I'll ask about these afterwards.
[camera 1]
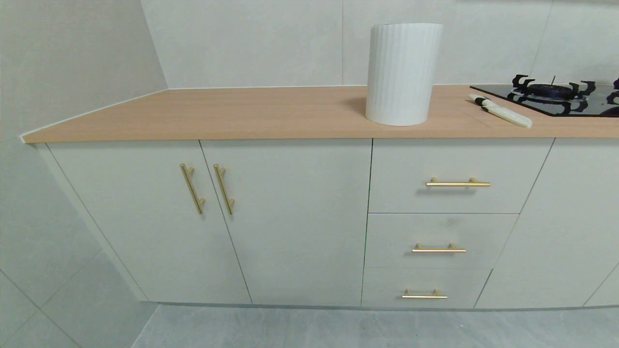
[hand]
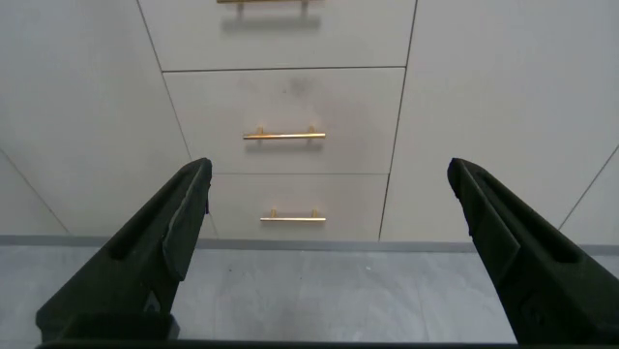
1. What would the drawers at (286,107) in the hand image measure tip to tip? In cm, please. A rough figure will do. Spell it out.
thirty-nine centimetres
